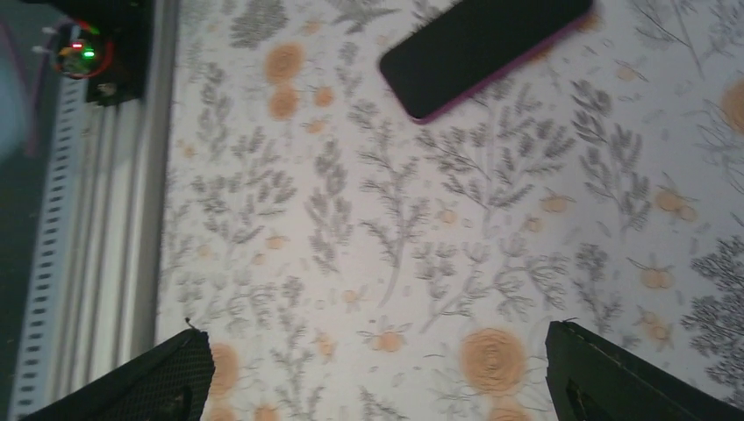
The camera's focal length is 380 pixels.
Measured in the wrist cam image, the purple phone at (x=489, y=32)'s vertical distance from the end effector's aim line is 3 inches up.
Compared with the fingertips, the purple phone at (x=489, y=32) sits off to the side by 3 inches right.
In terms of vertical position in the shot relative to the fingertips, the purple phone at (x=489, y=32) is further up.
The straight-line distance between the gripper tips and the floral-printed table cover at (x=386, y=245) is 7 inches.
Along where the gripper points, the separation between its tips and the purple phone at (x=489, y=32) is 9 inches.
